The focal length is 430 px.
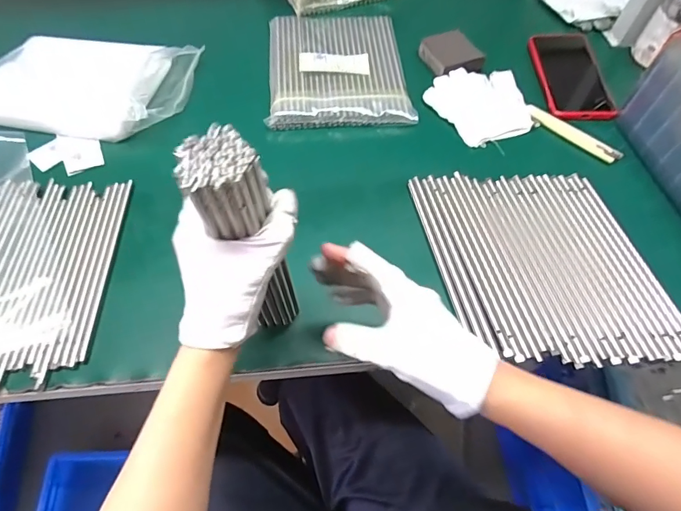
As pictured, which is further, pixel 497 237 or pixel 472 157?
pixel 472 157

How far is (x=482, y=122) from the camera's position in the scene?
570mm

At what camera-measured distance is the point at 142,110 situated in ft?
1.64

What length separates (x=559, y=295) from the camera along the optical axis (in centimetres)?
44.1

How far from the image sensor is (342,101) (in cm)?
56.9

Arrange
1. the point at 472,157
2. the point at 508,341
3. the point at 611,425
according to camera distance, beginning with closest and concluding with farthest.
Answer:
the point at 611,425, the point at 508,341, the point at 472,157

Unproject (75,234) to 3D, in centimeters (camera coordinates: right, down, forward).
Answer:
(-29.5, -2.3, 45.1)

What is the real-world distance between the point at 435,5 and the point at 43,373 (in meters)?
0.94

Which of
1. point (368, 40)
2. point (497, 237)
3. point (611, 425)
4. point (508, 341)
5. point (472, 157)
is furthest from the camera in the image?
point (368, 40)

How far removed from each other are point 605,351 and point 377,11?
597 millimetres

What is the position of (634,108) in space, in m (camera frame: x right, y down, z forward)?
(0.339, -0.171, 0.549)

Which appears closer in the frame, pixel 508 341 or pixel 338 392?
pixel 508 341

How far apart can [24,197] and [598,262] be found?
0.62 m

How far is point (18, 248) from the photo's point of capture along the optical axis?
43.2 centimetres

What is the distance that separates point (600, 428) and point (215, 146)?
300mm

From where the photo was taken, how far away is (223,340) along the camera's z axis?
28.1 centimetres

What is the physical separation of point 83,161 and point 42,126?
0.274 feet

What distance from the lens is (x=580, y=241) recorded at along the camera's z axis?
47.4cm

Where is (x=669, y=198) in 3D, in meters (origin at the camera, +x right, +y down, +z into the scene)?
(0.357, -0.061, 0.516)

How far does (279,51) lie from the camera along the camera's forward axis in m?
0.61

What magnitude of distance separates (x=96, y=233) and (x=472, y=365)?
40.4cm

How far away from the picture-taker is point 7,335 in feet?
1.26

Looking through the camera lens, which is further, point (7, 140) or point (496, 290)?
point (7, 140)
